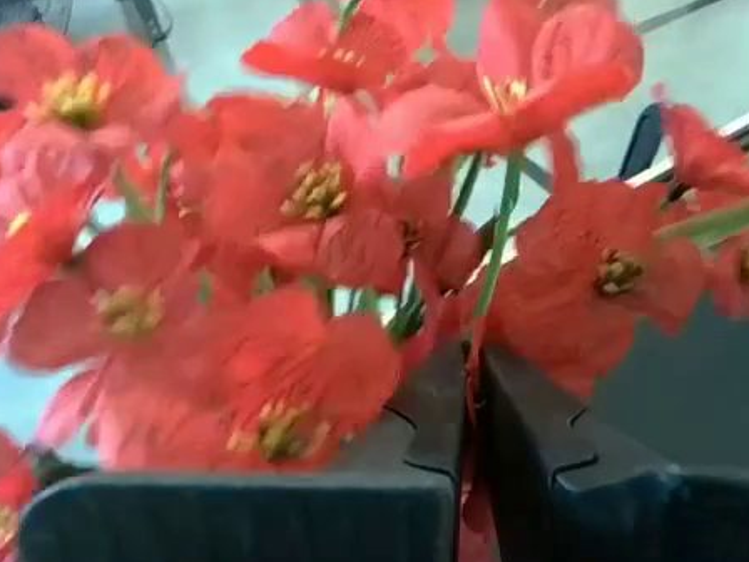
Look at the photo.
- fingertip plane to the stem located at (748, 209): 0.010 m
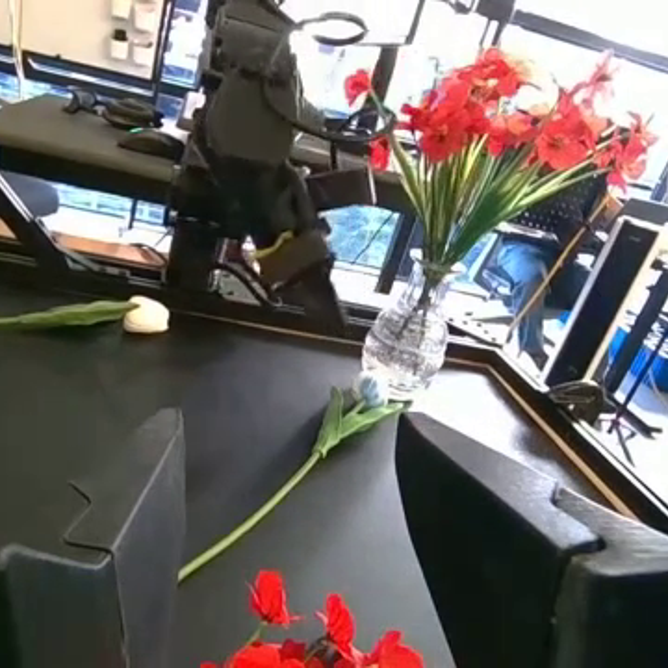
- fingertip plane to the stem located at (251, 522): 0.207 m
